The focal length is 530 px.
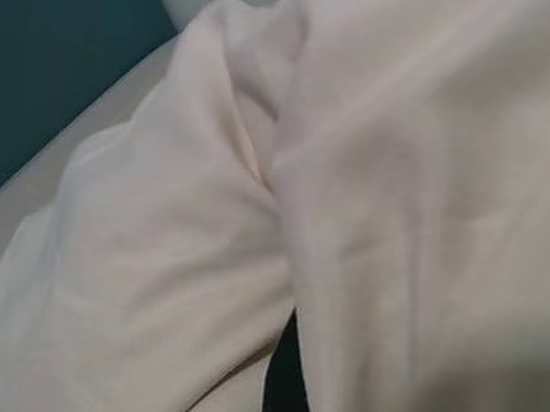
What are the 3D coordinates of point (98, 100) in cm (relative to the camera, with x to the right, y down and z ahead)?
(-33.5, -20.4, 102.5)

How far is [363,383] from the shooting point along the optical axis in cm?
6.9

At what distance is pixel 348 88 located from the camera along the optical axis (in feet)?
0.28

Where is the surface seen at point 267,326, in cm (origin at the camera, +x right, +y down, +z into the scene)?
(-0.1, 2.2, 10.0)

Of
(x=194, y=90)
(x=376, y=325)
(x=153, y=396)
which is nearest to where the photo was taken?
(x=376, y=325)

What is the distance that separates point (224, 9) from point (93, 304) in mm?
91

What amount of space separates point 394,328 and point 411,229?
0.54 inches

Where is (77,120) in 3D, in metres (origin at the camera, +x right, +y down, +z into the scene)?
(-0.361, -0.157, 0.991)

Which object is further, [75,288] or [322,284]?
[75,288]

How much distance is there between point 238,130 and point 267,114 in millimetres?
10

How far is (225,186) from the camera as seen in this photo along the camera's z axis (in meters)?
0.12

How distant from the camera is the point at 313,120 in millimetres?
86

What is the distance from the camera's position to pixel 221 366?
99 mm

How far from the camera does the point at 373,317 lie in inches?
2.77

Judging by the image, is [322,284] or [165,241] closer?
[322,284]

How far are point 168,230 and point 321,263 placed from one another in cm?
5.1

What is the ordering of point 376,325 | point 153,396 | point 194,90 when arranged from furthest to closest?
point 194,90
point 153,396
point 376,325

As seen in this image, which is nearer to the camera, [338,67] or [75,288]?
[338,67]

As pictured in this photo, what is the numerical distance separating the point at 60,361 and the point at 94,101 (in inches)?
38.70

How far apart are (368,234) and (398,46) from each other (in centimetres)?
3.2

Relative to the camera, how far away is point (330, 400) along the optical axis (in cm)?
6.9

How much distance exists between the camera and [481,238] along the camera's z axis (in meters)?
0.07

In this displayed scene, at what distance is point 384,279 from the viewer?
72 millimetres
